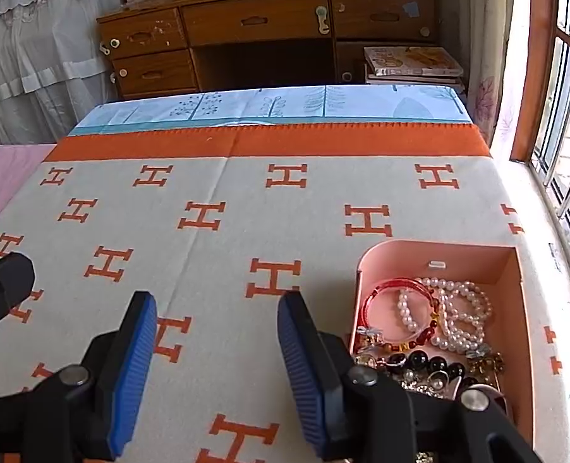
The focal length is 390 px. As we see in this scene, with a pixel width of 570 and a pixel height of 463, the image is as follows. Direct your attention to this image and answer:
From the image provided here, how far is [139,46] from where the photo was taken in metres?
1.212

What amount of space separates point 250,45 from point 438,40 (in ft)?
2.343

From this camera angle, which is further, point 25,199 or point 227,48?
point 227,48

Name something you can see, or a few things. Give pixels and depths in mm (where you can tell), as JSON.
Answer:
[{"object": "pink box", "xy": [442, 255], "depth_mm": 295}, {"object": "blanket", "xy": [215, 245], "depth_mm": 377}, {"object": "red bracelet", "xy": [394, 293]}]

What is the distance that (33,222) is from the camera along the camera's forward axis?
43.3 cm

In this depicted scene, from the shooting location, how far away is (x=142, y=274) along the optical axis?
0.357 meters

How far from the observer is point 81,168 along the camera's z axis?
511 millimetres

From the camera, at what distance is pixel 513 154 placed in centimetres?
96.9

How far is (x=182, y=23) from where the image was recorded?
3.732 feet

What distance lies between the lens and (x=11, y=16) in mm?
1116

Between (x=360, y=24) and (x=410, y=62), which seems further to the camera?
(x=360, y=24)

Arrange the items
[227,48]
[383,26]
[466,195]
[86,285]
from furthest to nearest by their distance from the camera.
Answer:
1. [227,48]
2. [383,26]
3. [466,195]
4. [86,285]

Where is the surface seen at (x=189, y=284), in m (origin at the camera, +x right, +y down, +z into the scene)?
(-0.087, 0.049, 0.345)

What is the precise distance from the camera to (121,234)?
0.401 m

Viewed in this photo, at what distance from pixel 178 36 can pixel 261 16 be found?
0.306 metres

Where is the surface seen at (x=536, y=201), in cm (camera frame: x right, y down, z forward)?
(67.4, -6.1, 86.5)

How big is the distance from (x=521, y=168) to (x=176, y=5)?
119.6 cm

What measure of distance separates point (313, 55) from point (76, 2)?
3.106 ft
